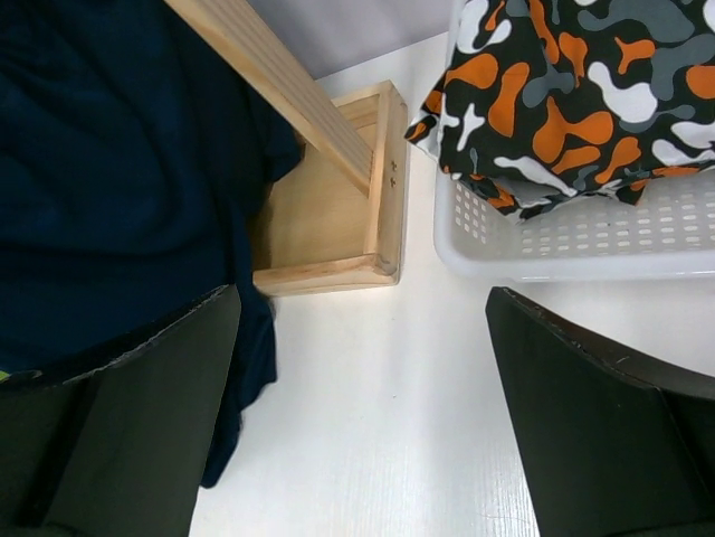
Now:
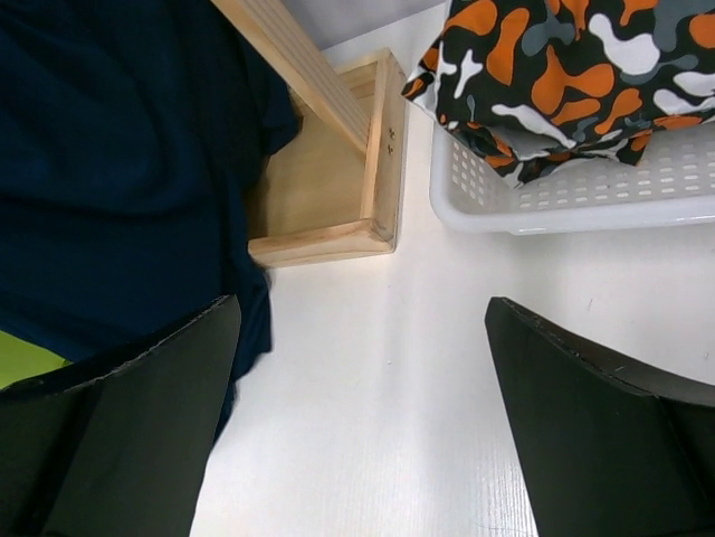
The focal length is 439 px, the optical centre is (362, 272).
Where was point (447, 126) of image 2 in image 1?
[450, 176]
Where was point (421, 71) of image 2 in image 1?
[424, 114]
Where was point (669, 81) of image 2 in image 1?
[667, 130]
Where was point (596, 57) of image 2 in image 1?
[595, 105]
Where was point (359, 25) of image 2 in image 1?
[360, 53]
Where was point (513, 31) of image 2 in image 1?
[513, 85]
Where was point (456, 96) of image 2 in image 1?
[459, 149]
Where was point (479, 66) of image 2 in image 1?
[481, 120]
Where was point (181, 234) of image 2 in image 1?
[187, 270]
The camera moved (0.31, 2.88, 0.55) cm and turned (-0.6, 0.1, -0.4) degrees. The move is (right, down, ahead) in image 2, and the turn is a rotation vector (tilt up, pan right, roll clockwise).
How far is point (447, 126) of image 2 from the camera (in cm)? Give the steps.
Match in image 1: (450, 176)
Lens distortion: small
Without the rotation = (450, 176) rotated by (0.6, -0.1, 0.4) degrees = (450, 172)
Disparity in y = 172 − 126 = 46 px
Pixels from centre = 172 − 272 = -100 px
Depth = (focal length × move down − pixels from centre × move ahead) ÷ disparity = (439 × 2.88 − (-100) × 0.55) ÷ 46 = (1264.32 − (-55)) ÷ 46 = 1319.32 ÷ 46 = 28.7 cm
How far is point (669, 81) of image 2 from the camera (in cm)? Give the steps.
Match in image 1: (667, 130)
Lens distortion: small
Without the rotation = (667, 130) rotated by (0.6, -0.1, 0.4) degrees = (668, 127)
Disparity in y = 127 − 81 = 46 px
Pixels from centre = 127 − 272 = -145 px
Depth = (focal length × move down − pixels from centre × move ahead) ÷ disparity = (439 × 2.88 − (-145) × 0.55) ÷ 46 = (1264.32 − (-79.75)) ÷ 46 = 1344.07 ÷ 46 = 29.2 cm
